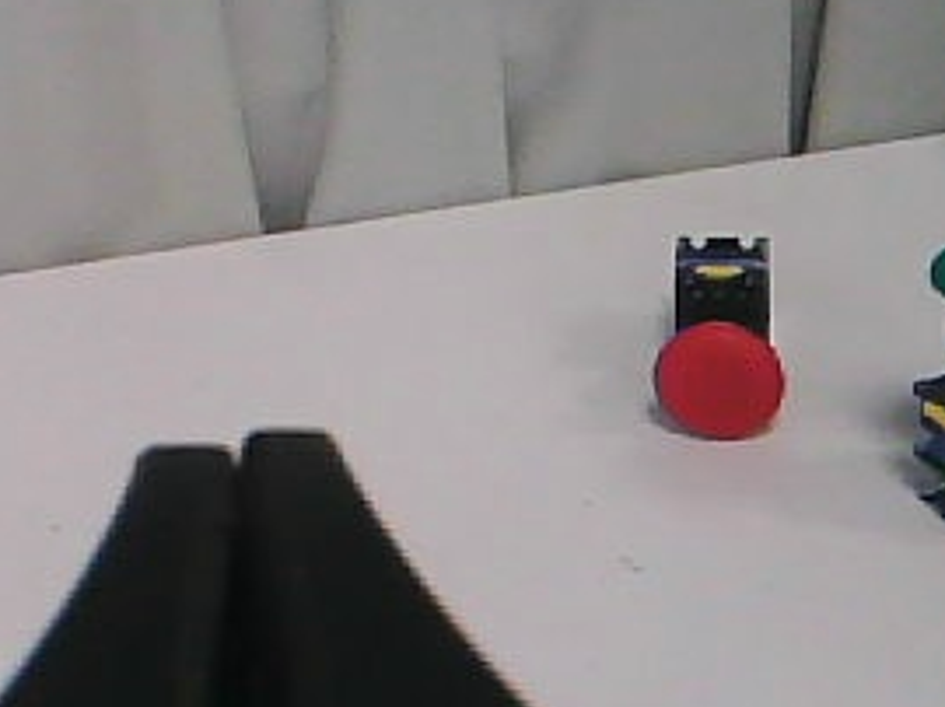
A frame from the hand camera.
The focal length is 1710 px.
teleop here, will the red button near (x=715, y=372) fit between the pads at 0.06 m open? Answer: Yes.
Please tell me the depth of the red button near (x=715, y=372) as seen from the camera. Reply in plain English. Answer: The z-distance from the camera to the red button near (x=715, y=372) is 0.516 m.
